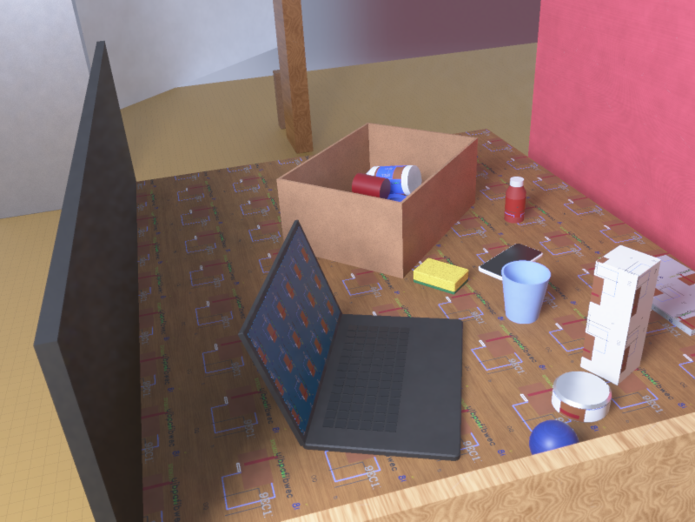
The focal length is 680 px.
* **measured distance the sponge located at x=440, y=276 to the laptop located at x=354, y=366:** 0.3 meters.
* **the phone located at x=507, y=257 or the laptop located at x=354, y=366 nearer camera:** The laptop.
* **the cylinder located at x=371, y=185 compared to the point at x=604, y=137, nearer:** The cylinder located at x=371, y=185.
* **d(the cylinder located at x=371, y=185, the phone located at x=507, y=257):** 0.3 meters.
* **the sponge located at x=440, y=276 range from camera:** 1.3 meters.
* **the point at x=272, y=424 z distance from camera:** 1.0 meters.
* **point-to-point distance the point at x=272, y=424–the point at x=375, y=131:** 0.9 meters.
